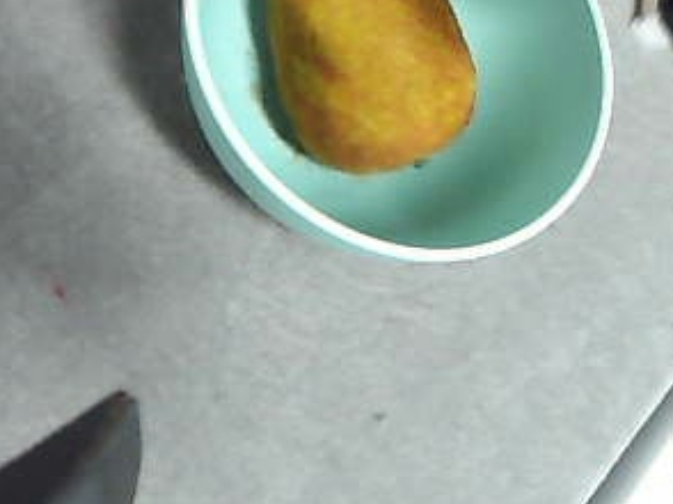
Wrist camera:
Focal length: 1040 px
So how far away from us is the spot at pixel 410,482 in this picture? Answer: 29.6 cm
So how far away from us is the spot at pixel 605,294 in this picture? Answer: 33.3 cm
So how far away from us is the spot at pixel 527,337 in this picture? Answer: 32.0 cm
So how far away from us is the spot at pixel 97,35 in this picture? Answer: 29.1 cm
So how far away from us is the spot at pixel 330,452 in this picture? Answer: 29.0 cm
